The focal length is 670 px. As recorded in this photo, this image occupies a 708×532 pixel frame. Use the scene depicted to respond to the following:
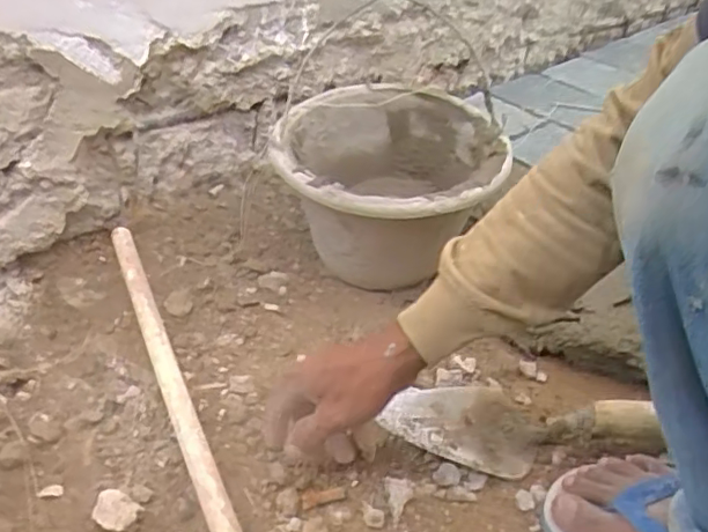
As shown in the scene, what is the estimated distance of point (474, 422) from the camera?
607 mm

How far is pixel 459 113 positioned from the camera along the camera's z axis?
0.835 metres

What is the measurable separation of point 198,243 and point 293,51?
314 mm

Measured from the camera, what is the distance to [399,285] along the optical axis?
30.69 inches

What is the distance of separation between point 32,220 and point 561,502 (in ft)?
2.048

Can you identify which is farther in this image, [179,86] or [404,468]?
[179,86]

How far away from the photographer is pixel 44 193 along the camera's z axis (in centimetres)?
75.6

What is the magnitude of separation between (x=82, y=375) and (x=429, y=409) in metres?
0.373

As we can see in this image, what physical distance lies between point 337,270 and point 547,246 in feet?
1.241

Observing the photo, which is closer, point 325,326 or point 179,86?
point 325,326

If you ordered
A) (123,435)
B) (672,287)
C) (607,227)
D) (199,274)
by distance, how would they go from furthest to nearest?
(199,274)
(123,435)
(607,227)
(672,287)

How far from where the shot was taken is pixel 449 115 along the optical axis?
84.5 cm

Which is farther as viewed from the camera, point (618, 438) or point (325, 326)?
point (325, 326)

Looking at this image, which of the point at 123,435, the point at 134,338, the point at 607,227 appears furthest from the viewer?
the point at 134,338

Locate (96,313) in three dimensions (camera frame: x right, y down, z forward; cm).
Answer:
(-29.5, 5.5, 76.4)

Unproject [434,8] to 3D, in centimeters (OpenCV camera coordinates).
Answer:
(13.5, -43.1, 111.6)

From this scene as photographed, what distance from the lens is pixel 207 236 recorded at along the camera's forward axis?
86.8 centimetres

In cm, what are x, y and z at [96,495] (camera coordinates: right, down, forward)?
(-22.2, 19.8, 57.5)

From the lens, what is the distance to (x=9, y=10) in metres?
0.667

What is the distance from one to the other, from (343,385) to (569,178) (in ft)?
0.722

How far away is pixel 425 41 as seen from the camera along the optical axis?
115.4 centimetres

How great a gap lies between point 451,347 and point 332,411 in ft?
0.332

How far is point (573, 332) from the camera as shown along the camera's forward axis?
2.290 feet
